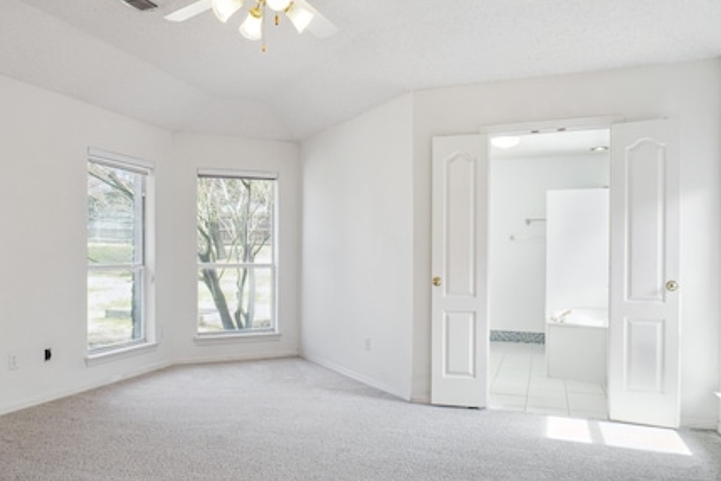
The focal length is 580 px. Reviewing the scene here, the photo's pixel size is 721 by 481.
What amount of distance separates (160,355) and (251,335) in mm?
985

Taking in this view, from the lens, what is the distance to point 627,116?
4182mm

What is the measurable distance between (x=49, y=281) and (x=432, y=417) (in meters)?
3.05

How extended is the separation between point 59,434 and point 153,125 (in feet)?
9.99

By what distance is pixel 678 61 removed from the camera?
4.07 meters

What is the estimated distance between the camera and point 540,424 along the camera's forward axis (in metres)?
3.95

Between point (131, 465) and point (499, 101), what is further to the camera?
point (499, 101)

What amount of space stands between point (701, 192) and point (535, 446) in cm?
200

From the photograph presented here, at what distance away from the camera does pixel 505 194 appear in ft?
25.2

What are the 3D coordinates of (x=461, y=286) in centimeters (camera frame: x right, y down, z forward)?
(75, 36, 445)

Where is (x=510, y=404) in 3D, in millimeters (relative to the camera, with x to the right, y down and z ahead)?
(1149, 1277, 4528)

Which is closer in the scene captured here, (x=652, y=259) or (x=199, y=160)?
(x=652, y=259)

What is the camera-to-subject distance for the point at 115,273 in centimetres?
503

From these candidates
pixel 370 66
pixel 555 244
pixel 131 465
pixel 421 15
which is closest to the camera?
pixel 131 465

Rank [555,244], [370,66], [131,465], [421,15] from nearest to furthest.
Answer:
[131,465], [421,15], [370,66], [555,244]

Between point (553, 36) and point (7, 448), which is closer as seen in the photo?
point (7, 448)

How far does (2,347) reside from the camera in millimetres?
3823

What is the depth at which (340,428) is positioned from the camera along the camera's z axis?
147 inches

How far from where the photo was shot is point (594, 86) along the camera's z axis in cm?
426

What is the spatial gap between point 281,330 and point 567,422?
3.16m

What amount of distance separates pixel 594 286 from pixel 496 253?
1.53 meters

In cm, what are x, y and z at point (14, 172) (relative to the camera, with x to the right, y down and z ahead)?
(-249, -49, 396)

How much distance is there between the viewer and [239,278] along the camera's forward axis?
19.9ft
